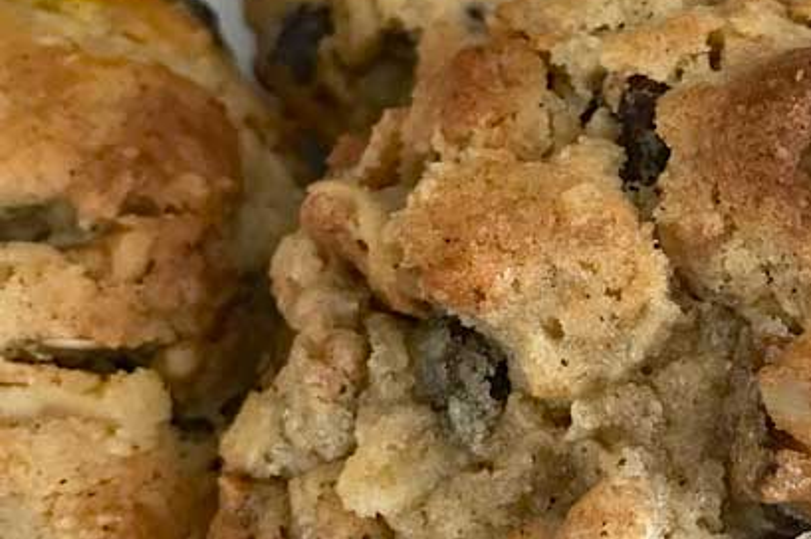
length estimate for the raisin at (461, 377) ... 1 centimeter
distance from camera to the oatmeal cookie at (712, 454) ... 22 centimeters
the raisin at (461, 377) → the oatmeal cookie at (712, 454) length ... 2 centimeters
